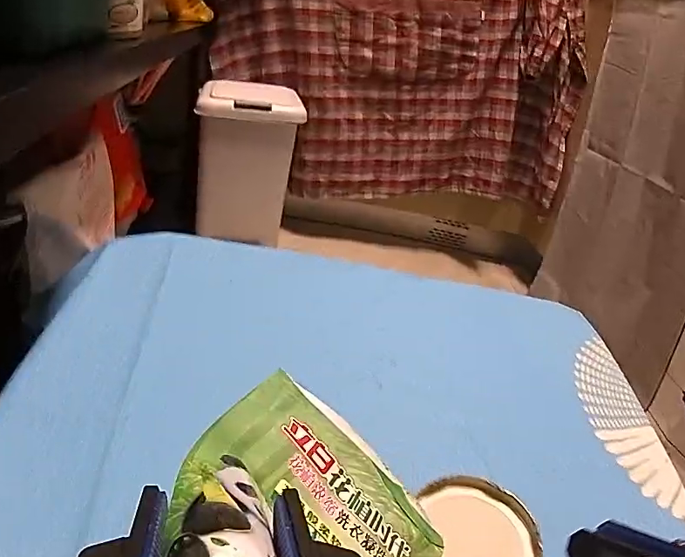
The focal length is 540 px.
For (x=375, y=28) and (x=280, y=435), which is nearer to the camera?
(x=280, y=435)

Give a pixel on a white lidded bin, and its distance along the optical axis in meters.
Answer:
(243,159), 0.945 meters

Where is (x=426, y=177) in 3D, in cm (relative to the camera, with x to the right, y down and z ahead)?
(19.6, -23.1, 120.5)

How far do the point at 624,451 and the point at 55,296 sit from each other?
0.539 m

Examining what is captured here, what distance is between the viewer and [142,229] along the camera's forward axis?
930 millimetres

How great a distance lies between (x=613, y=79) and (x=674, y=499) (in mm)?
916

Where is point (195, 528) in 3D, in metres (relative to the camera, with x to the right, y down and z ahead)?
(-0.030, 0.052, 0.101)

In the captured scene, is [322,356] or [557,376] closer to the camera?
[322,356]

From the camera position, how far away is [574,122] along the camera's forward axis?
1119 millimetres

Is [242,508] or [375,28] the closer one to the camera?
[242,508]

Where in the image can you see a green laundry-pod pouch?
[308,499]

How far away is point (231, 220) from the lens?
3.330 feet

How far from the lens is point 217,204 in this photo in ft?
3.248

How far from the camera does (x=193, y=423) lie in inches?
10.90

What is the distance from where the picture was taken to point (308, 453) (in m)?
0.134

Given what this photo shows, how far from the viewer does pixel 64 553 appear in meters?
0.187

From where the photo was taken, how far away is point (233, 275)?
1.386 ft

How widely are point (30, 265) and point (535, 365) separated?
483 millimetres

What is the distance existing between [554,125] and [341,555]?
47.90 inches

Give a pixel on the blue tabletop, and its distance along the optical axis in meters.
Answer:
[308,342], 0.369 meters
